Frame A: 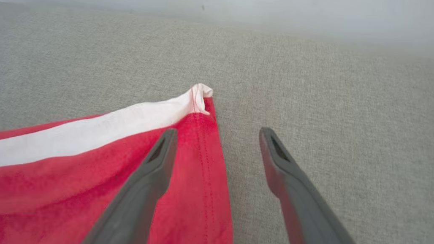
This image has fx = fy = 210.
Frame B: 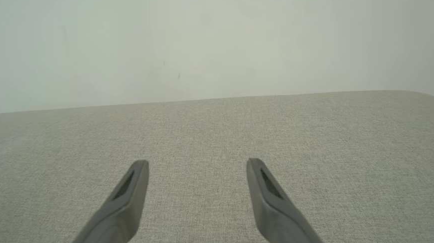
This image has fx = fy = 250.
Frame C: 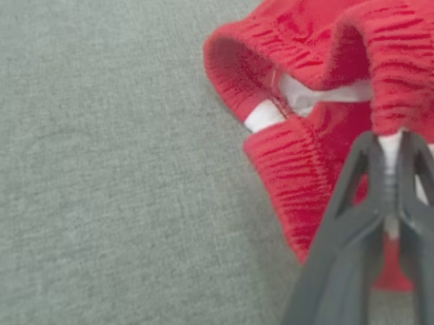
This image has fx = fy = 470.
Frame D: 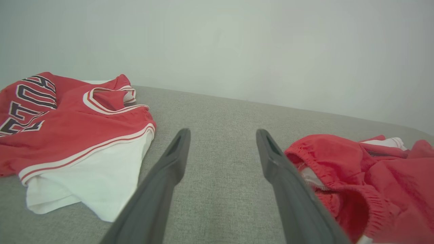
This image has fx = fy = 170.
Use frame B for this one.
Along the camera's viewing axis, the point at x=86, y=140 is 341 millimetres out.
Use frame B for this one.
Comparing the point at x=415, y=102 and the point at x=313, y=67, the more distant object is the point at x=313, y=67.
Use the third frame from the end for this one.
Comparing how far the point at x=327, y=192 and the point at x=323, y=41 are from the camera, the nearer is the point at x=327, y=192.
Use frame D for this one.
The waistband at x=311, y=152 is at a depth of 216 millimetres.
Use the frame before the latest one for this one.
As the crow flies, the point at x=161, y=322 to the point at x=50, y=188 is 66 millimetres.
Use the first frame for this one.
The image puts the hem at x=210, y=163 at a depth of 165 millimetres.
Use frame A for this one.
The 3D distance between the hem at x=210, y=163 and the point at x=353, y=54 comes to 191 millimetres.
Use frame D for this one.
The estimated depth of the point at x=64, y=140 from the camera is 215 millimetres.
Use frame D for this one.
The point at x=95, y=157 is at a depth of 203 millimetres.
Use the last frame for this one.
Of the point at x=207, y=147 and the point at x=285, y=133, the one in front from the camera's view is the point at x=207, y=147.
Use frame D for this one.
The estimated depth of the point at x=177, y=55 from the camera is 548 millimetres.
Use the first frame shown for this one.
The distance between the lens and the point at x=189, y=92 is 191 millimetres.
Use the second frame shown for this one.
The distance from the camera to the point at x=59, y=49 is 633 millimetres.
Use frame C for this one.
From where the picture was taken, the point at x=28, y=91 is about 223 millimetres away.
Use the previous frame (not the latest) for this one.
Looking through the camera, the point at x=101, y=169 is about 191 millimetres away.
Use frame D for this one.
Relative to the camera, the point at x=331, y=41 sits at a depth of 524 millimetres.
